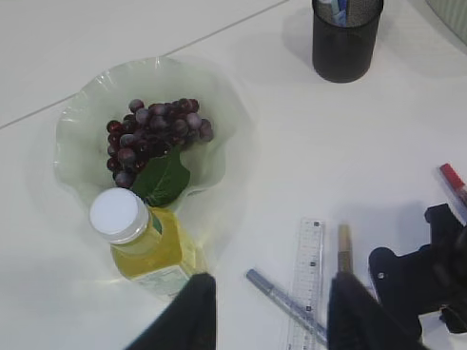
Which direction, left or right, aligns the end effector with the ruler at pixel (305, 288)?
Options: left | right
right
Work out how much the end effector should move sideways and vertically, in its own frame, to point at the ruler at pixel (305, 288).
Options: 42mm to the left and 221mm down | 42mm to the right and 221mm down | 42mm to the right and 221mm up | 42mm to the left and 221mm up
42mm to the right and 221mm down
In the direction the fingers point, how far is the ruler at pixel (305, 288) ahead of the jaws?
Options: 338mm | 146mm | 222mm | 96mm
338mm
